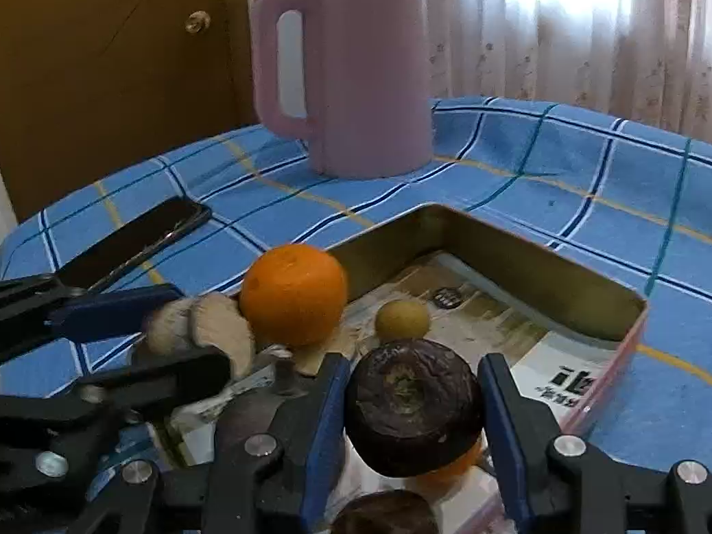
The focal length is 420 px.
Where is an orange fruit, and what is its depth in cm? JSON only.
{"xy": [293, 298], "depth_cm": 16.8}
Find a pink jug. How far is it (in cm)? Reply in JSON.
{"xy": [365, 22], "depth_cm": 34.5}
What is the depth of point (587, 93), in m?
1.138
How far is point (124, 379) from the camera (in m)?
0.098
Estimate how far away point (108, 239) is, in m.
0.320
